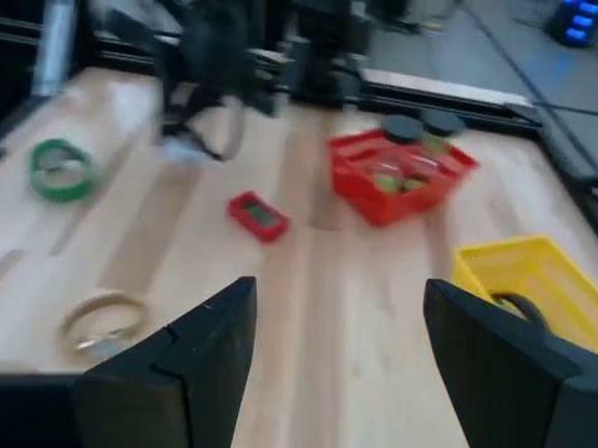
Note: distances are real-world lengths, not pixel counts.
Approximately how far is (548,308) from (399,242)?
15.5 cm

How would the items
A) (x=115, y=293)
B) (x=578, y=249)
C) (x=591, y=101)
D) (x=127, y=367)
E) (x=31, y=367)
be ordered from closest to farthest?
(x=127, y=367)
(x=31, y=367)
(x=115, y=293)
(x=578, y=249)
(x=591, y=101)

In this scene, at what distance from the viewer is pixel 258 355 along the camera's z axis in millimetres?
321

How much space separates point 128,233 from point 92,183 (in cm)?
8.5

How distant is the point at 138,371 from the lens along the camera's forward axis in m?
0.059

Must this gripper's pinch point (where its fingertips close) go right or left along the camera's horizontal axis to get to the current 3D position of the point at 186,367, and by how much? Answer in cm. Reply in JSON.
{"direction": "left", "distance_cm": 2.9}

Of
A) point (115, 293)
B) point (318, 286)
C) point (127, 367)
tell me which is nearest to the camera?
point (127, 367)

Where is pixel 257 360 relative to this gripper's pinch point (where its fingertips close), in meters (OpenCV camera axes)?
(-0.044, 0.088, 0.210)

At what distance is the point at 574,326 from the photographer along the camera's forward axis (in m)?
0.361

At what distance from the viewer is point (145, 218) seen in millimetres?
413

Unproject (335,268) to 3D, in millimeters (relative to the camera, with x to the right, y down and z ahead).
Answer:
(36, 44, 400)

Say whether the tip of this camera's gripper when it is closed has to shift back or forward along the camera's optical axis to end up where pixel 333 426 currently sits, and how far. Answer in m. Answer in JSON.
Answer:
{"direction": "forward", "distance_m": 0.180}

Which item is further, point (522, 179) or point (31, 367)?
point (522, 179)

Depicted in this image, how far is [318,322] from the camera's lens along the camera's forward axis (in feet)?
1.153

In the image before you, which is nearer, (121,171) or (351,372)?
(351,372)

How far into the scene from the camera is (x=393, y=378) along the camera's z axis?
322 millimetres

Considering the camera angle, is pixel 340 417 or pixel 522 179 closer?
pixel 340 417

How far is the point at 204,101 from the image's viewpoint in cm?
40.5

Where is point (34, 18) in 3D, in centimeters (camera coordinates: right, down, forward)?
(-43.6, -34.0, 66.8)

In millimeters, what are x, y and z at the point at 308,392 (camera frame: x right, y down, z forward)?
(7, 128, 305)

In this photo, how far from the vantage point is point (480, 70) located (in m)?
3.442

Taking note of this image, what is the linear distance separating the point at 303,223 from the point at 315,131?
0.650ft

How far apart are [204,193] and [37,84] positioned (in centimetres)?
31.8

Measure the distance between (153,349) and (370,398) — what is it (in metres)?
0.278

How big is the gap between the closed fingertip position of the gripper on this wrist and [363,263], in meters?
0.306

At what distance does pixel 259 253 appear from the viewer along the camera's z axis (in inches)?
15.77

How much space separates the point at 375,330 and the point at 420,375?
0.168 ft
